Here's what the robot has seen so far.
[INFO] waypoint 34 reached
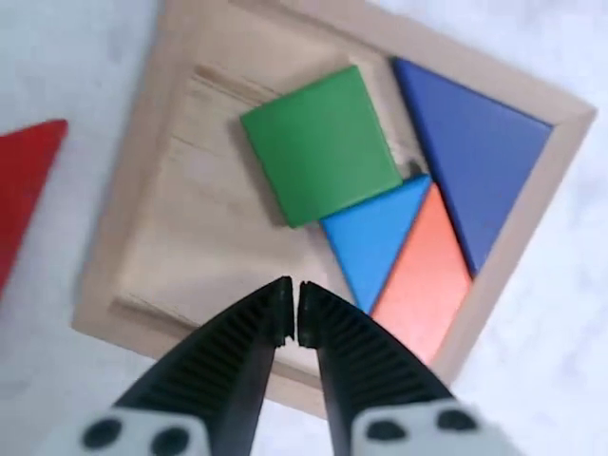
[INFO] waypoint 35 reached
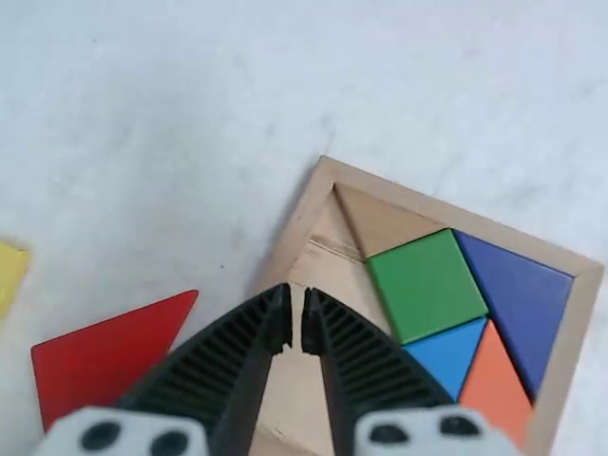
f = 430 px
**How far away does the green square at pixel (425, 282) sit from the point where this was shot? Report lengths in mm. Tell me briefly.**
It's 159 millimetres away.

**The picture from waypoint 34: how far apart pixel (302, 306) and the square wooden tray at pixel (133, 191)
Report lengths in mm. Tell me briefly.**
Best guess: 61 millimetres.

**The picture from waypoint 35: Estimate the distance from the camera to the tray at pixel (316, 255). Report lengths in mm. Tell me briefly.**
About 171 millimetres from the camera.

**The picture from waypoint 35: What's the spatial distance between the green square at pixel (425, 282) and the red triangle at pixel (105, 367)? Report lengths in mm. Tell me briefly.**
Around 124 millimetres, point to point.

